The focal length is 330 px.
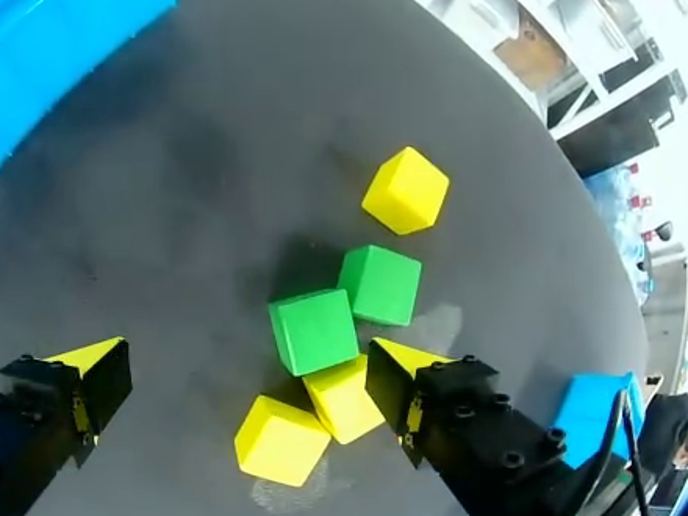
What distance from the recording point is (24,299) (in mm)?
103

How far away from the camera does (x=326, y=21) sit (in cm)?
18.6

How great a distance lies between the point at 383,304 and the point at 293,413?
6.3 cm

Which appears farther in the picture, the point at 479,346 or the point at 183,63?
the point at 479,346

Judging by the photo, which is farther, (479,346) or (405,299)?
(479,346)

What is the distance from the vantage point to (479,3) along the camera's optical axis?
3.010ft

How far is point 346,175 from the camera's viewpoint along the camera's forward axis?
0.570 ft

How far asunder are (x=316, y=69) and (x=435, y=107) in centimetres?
8.6

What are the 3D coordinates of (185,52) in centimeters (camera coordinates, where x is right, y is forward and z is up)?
(-8.5, 14.7, 11.9)

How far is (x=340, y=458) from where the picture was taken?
155 mm

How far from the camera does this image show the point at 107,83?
12.8cm

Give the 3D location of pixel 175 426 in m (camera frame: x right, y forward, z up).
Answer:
(-0.074, 0.128, -0.083)

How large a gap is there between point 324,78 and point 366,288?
126 millimetres

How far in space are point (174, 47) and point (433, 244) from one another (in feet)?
0.627

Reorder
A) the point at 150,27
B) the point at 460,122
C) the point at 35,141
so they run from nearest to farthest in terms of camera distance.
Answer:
the point at 35,141 → the point at 150,27 → the point at 460,122

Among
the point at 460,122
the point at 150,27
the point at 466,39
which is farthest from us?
the point at 466,39

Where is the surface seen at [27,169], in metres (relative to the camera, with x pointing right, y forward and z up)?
(-0.160, 0.107, 0.044)

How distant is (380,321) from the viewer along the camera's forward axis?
14.6cm

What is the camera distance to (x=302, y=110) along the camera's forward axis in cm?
16.9

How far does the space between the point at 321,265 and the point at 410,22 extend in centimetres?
21.2

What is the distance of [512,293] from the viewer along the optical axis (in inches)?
8.35

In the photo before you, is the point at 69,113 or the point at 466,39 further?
the point at 466,39

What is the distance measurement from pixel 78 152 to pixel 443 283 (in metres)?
0.212
